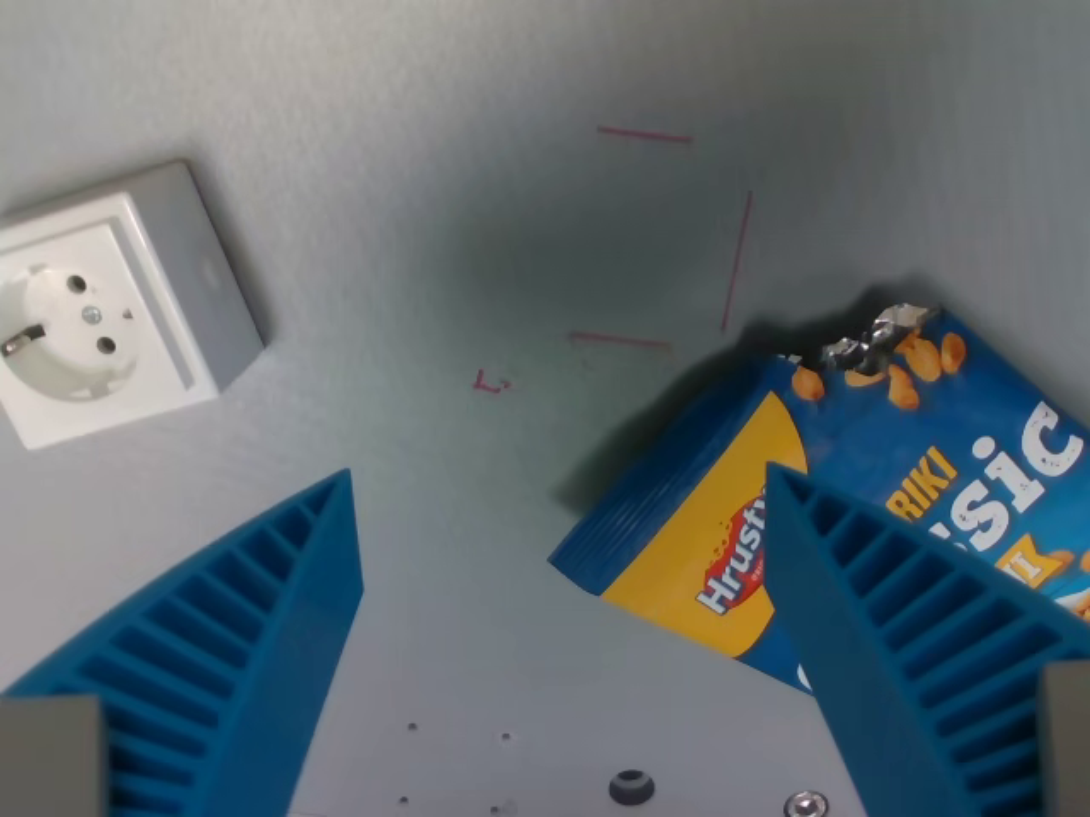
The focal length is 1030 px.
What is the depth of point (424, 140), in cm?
27.5
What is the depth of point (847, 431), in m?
0.281
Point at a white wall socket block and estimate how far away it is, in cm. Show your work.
Pixel: (126, 324)
Opposite edges: (72, 196), (145, 415)
Span in pixels = √((145 − 72)² + (415 − 196)²) = 231 px
Real span ≈ 5.6 cm
Distance = focal length × real span / span in pixels = 1030 × 5.6 / 231 = 25.0 cm
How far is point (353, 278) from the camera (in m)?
0.290
